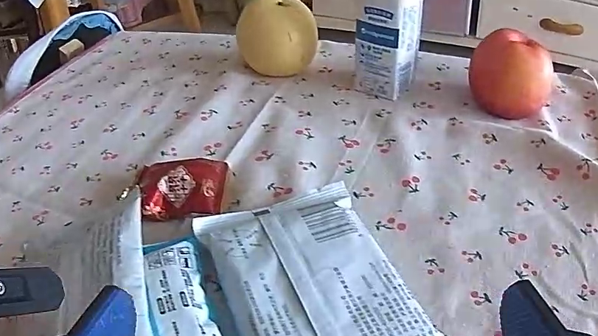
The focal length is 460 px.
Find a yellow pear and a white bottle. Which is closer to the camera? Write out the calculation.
Yellow pear: at (276, 34), depth ≈ 40.5 cm
White bottle: at (386, 20), depth ≈ 35.8 cm
Comparison: 35.8 < 40.5
Closer: white bottle
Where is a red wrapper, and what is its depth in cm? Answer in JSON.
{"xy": [184, 188], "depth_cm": 28.0}
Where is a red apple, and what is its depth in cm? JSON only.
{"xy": [510, 72], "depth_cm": 34.4}
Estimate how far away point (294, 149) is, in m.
0.341
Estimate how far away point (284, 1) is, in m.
0.417
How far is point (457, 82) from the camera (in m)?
0.420
